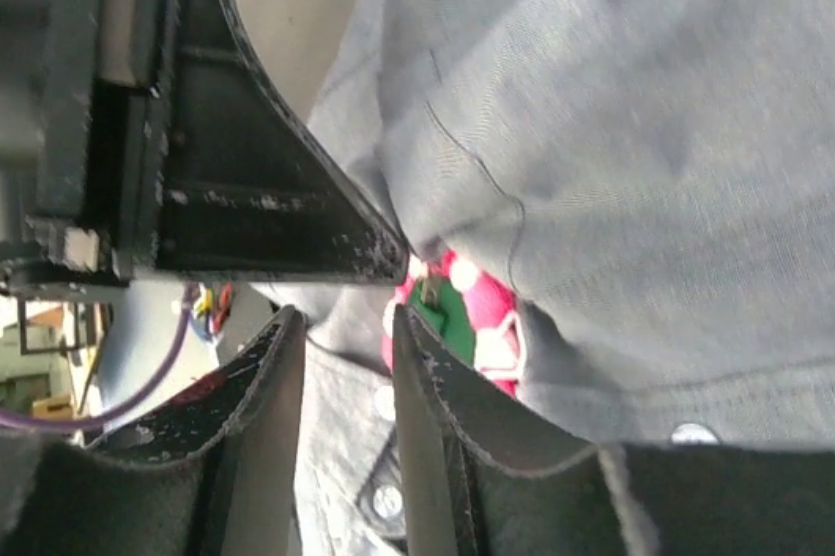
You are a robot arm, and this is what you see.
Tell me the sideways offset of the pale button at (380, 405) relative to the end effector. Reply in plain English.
0.010 meters right or so.
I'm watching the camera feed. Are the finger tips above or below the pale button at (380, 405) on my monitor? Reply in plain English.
In the image, the finger tips are above the pale button at (380, 405).
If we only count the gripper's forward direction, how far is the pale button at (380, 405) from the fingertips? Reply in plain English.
Roughly 0.022 meters.
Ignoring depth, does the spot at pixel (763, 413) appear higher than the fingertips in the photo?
No.
